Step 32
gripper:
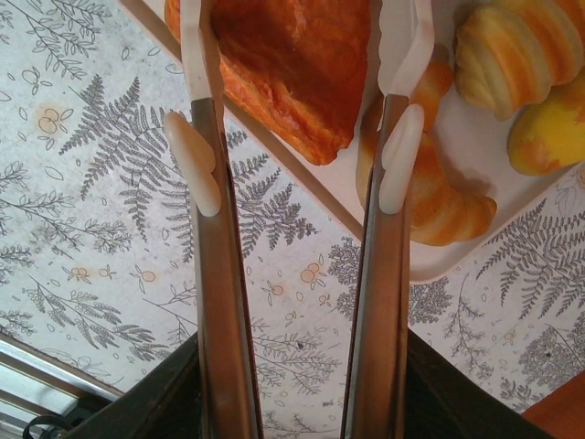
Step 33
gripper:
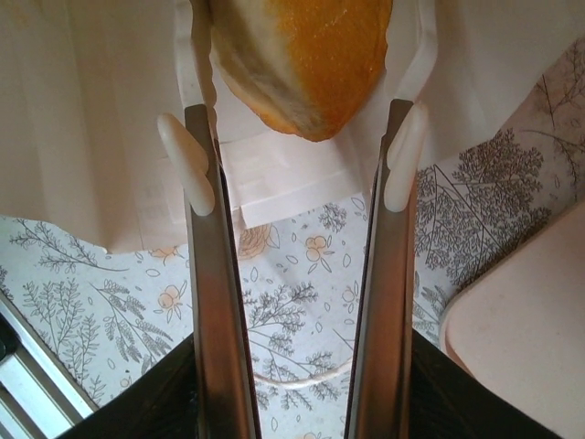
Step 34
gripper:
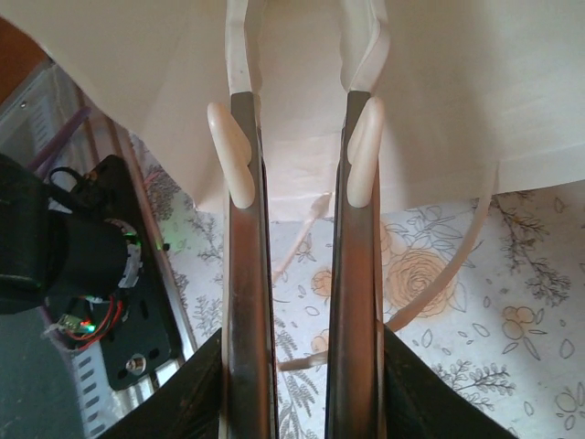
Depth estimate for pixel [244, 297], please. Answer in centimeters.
Roughly 7.4 cm.
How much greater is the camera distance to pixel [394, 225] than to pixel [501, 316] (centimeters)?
Approximately 3.4 cm.
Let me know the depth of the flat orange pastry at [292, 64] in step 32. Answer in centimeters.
It's roughly 14.6 cm from the lens.
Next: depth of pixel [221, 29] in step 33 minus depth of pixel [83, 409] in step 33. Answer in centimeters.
Looks like -12.4 cm.
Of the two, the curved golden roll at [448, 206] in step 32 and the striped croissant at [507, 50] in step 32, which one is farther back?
The curved golden roll is the more distant one.
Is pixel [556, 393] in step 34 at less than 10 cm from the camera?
No.
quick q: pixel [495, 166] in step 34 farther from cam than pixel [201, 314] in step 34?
No.
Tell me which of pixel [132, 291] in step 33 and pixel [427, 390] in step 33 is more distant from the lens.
Pixel [132, 291] in step 33 is further.
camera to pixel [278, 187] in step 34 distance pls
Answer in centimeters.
About 23.5 cm.
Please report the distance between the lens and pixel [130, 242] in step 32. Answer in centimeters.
It's roughly 22.3 cm from the lens.
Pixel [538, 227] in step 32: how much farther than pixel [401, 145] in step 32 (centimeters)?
About 19.2 cm further away.
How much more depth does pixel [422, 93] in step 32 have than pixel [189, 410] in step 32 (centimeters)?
Depth difference is 11.5 cm.
